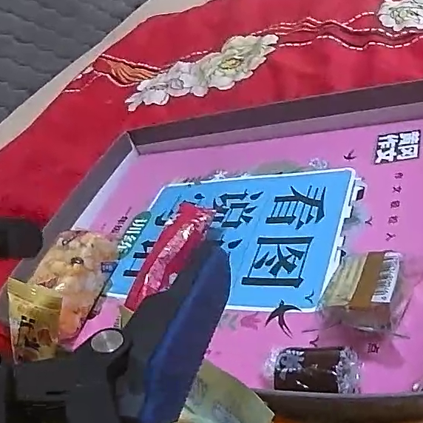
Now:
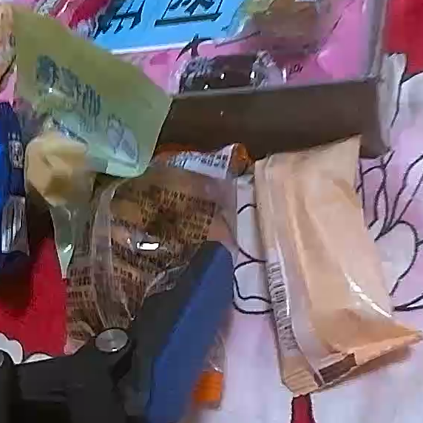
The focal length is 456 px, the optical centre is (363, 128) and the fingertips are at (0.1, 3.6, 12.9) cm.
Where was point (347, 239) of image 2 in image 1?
out of view
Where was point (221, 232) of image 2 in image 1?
out of view
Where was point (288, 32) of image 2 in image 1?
[366, 325]
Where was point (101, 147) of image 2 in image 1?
[209, 420]
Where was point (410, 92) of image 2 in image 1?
out of view
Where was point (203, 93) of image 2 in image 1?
[296, 393]
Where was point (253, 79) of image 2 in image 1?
[337, 377]
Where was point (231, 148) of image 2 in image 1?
out of view
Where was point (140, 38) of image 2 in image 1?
[230, 295]
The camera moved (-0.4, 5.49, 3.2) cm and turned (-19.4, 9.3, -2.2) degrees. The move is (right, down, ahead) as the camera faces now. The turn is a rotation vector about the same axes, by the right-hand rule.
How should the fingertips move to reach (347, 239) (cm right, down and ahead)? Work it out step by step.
Same point in image 1: out of view, so can't triangulate
Estimated depth ≈ 12.0 cm
Right of the camera = (x - centre x) · depth / focal length = (347 - 363) · 12.0 / 456 = -0.4 cm
Down from the camera = (y - centre y) · depth / focal length = (239 - 128) · 12.0 / 456 = 2.9 cm
From the fingertips = (right, down, depth) - fingertips = (-0.4, 2.9, 12.0) - (0.1, 3.6, 12.9) = (-0.5, -0.7, -0.9) cm
Is that point where the fingertips would close? yes
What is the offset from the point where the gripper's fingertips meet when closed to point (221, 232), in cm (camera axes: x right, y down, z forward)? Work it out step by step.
Same point in image 1: out of view, so can't triangulate
Estimated depth ≈ 13.7 cm
Right of the camera ≈ -4.5 cm
Down from the camera ≈ 3.3 cm
From the fingertips = (right, down, depth) - fingertips = (-4.5, 3.3, 13.7) - (0.1, 3.6, 12.9) = (-4.6, -0.3, 0.8) cm
Is that point where the fingertips would close? maybe
